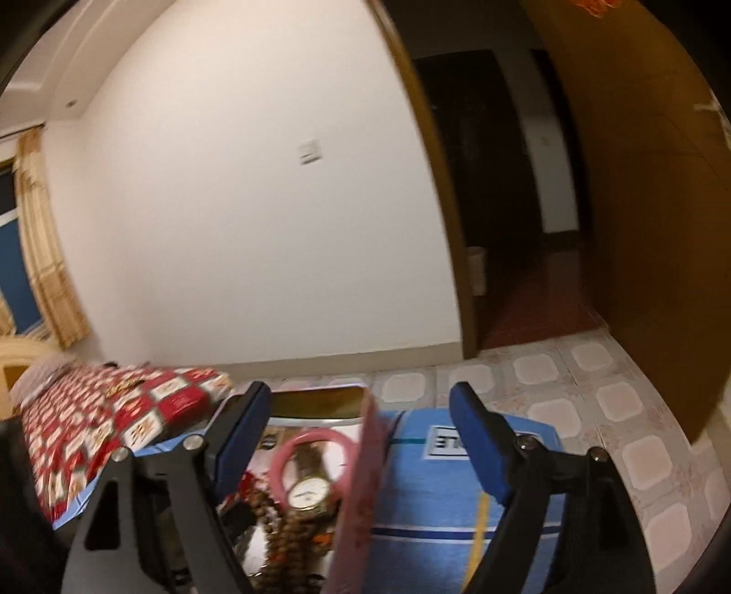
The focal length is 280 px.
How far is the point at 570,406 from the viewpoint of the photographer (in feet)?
2.373

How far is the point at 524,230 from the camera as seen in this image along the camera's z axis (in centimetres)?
223.4

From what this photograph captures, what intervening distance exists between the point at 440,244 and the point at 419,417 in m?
0.920

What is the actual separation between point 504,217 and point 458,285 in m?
1.679

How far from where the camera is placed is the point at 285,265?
1.202 meters

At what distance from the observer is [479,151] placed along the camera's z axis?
6.636ft

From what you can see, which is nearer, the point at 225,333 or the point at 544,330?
the point at 544,330

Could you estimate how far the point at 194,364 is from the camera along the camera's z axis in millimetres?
1669

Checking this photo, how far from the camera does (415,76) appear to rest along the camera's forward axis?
740 millimetres

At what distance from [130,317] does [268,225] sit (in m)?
1.543

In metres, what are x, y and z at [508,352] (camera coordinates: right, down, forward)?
(0.683, 0.184, 1.122)

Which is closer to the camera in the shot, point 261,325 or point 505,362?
point 505,362

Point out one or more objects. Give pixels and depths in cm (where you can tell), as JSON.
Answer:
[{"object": "watch", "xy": [311, 491], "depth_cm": 15.8}, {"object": "pink bangle", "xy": [279, 462]}]

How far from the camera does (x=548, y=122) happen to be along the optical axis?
5.575ft

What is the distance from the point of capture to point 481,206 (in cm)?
225.0

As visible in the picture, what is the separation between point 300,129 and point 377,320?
0.877m

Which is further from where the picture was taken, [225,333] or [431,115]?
[225,333]

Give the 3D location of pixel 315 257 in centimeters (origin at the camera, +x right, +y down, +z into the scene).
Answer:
(-17.4, -23.0, 115.7)
